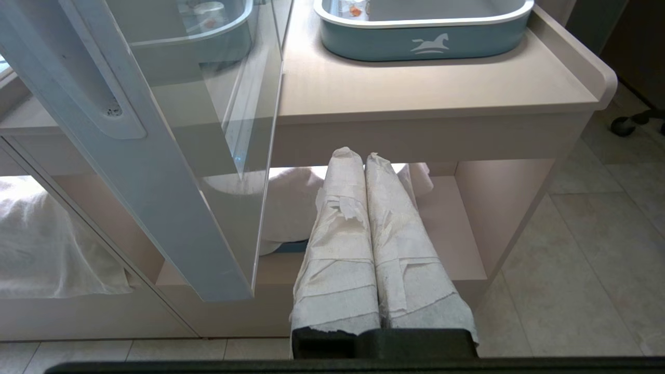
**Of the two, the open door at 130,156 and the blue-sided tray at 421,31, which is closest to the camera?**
open door

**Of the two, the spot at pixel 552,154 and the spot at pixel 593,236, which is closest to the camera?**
spot at pixel 552,154

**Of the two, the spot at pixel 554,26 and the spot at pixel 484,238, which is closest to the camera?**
spot at pixel 554,26

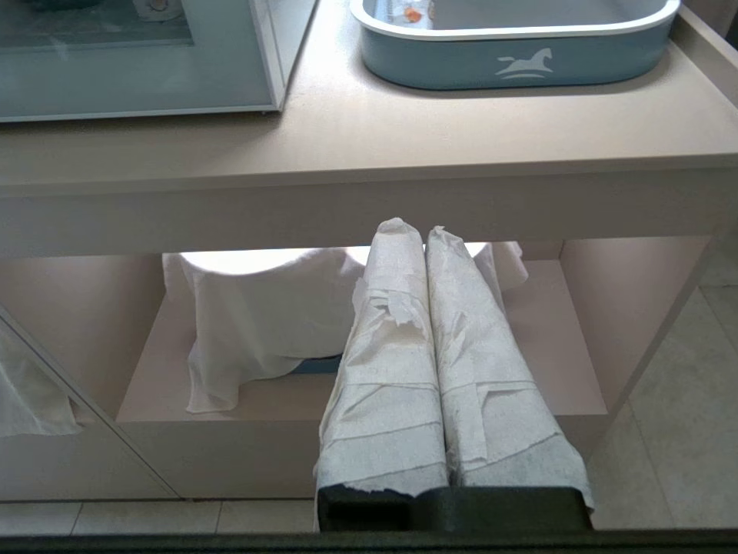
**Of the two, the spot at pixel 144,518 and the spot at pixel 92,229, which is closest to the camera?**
spot at pixel 92,229

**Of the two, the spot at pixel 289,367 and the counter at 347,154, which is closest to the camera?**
counter at 347,154

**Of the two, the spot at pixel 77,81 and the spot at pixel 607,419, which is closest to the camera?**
spot at pixel 77,81

